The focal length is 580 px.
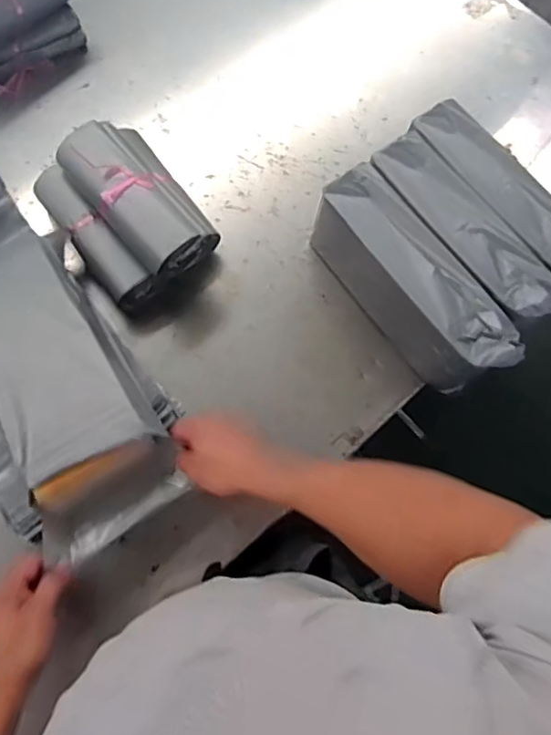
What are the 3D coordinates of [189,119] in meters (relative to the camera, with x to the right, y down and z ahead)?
(-0.148, -0.428, 0.934)

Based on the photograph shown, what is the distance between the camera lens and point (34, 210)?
2.841 ft

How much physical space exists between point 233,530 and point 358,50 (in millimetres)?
867

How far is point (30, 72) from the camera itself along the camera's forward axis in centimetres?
91.8

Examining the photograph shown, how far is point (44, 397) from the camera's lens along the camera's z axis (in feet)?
2.145

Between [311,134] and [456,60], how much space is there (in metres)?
0.326

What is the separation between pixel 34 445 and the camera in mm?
635

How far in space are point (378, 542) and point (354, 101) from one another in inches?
29.35

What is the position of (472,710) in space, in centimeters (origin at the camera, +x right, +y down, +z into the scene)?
(7.7, 13.2, 26.1)

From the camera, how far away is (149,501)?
0.710 m

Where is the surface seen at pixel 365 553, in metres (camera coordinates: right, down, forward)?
(0.080, 0.162, 0.568)

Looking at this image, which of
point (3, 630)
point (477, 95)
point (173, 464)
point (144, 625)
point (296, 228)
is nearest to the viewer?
point (144, 625)

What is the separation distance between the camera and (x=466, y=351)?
70.8cm

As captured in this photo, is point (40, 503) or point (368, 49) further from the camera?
point (368, 49)

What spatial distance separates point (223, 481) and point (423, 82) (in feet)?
2.586

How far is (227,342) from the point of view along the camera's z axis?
824 millimetres

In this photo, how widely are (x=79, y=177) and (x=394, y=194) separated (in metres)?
0.431

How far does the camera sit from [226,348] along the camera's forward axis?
0.821 metres

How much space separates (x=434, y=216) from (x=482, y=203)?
0.070 m

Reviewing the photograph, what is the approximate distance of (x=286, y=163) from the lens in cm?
91.7

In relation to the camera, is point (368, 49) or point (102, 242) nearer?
point (102, 242)

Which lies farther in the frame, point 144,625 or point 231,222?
point 231,222

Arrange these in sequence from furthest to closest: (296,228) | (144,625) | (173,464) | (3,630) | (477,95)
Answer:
(477,95), (296,228), (173,464), (3,630), (144,625)
